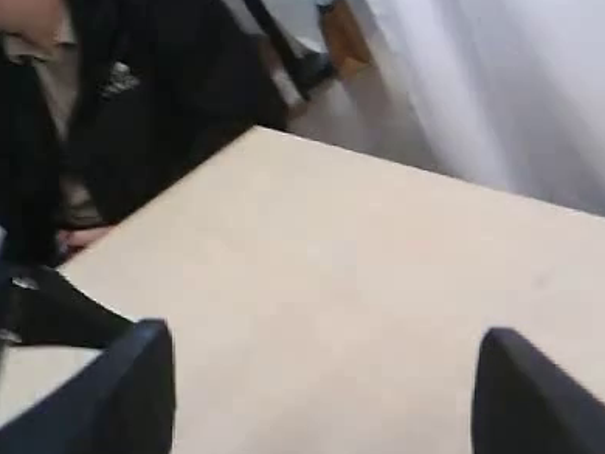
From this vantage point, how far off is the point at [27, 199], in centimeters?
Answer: 125.1 centimeters.
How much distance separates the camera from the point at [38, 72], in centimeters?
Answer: The camera is 118.5 centimeters from the point at [38, 72].
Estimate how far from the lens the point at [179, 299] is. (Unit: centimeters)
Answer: Roughly 76.7 centimeters from the viewpoint.
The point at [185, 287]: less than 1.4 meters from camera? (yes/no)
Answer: Yes.
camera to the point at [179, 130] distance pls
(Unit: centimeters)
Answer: It's about 119.3 centimeters away.
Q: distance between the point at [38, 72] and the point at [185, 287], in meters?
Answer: Around 0.584 meters.
